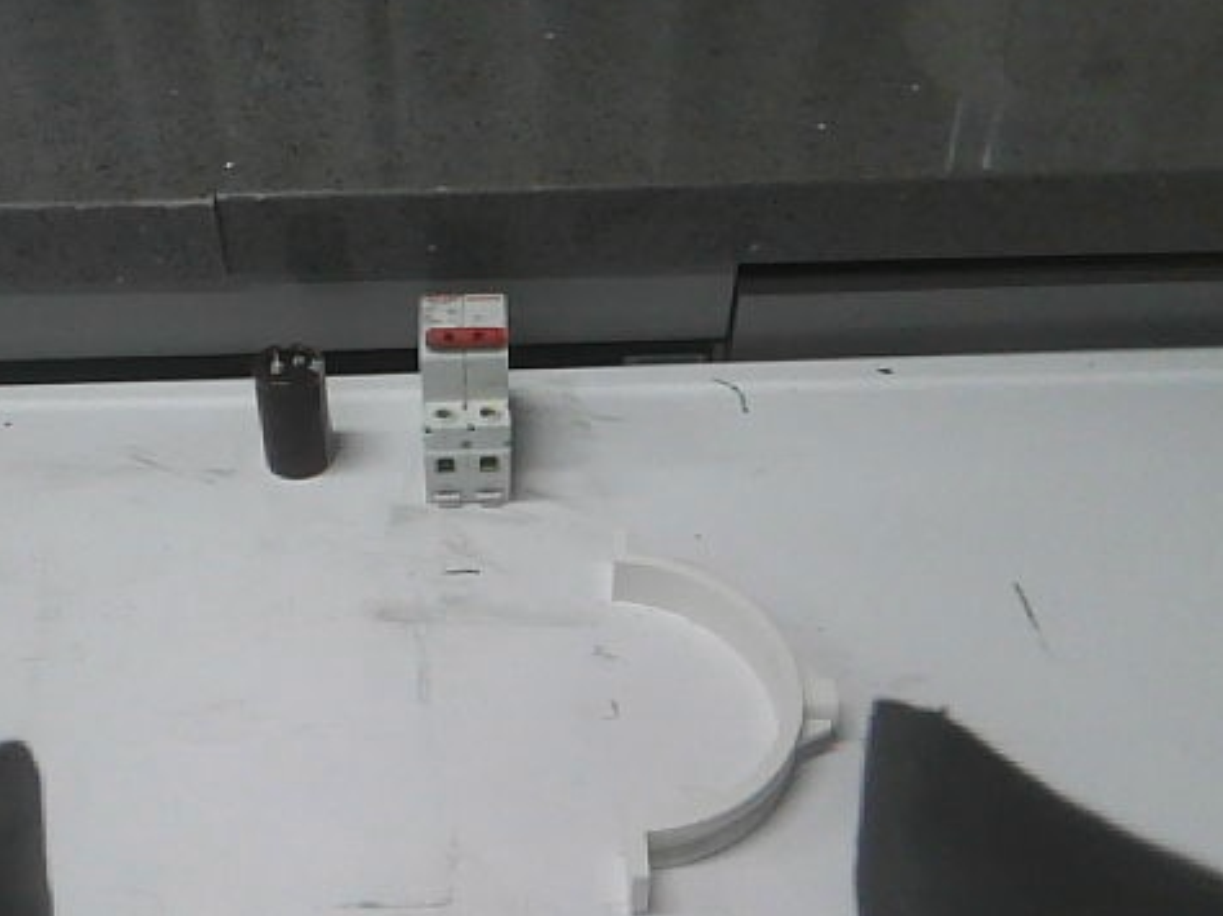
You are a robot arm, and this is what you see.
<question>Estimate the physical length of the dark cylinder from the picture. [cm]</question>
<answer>~5.7 cm.</answer>
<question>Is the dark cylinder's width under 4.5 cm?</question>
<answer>Yes.</answer>
